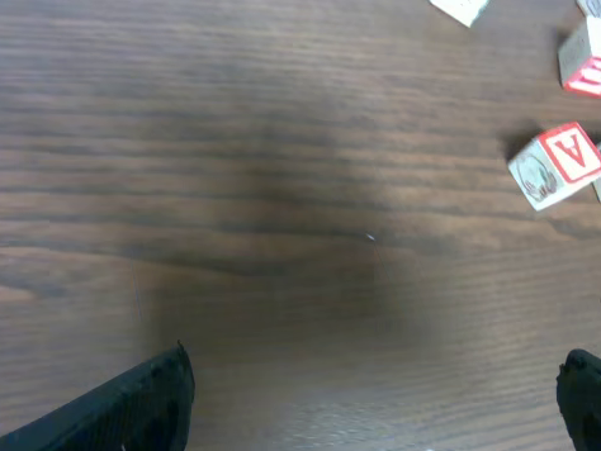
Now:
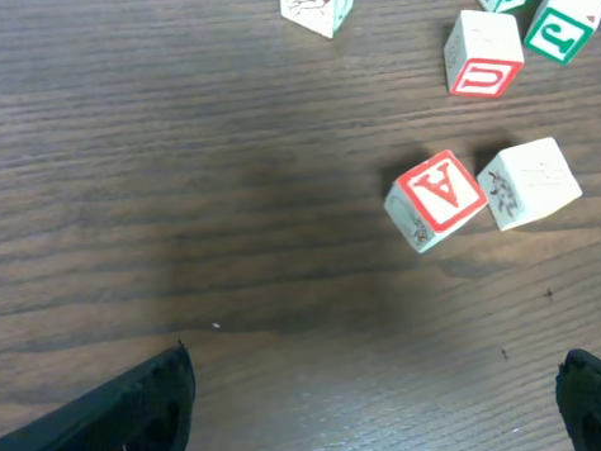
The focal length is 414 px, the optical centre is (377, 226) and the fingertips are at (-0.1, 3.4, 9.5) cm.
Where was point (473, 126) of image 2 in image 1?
[579, 117]
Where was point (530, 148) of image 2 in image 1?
out of view
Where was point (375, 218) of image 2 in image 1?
[500, 175]
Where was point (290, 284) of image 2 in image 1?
[431, 215]
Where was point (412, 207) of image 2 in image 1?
[547, 161]
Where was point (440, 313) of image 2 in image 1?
[551, 261]
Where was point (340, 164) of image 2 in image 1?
[472, 127]
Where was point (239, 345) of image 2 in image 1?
[387, 256]
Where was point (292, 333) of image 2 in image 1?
[431, 255]
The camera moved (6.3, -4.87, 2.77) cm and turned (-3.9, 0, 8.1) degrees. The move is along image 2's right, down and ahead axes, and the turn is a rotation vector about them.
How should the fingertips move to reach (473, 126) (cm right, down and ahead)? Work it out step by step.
Same point in image 1: (579, 117)
Lens distortion: small
Corrected for the turn = (579, 117) rotated by (3.9, 0, -8.1) degrees = (564, 58)
Shift in x = 564 - 473 = 91 px
Pixels from centre = 564 - 377 = 187 px
Depth = (focal length * move right - pixels from centre * move ahead) / shift = (414 * 6.3 - 187 * 2.77) / 91 = (2608.2 - 517.99) / 91 = 2090.21 / 91 = 23.0 cm
Right of the camera = (x - centre x) * depth / focal length = (473 - 377) * 23.0 / 414 = 5.3 cm
Down from the camera = (y - centre y) * depth / focal length = (126 - 226) * 23.0 / 414 = -5.6 cm
From the fingertips = (right, down, depth) - fingertips = (5.3, -5.6, 23.0) - (-0.1, 3.4, 9.5) = (5.4, -9.0, 13.5) cm
Would the fingertips close on that exact spot? no
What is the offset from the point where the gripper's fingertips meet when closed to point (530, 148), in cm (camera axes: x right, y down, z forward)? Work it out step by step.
Same point in image 1: out of view, so can't triangulate
Depth by eye ~ 18.8 cm
Right of the camera = (x - centre x) * depth / focal length = (530 - 377) * 18.8 / 414 = 6.9 cm
Down from the camera = (y - centre y) * depth / focal length = (148 - 226) * 18.8 / 414 = -3.5 cm
From the fingertips = (right, down, depth) - fingertips = (6.9, -3.5, 18.8) - (-0.1, 3.4, 9.5) = (7.0, -6.9, 9.3) cm
Would the fingertips close on that exact spot? no
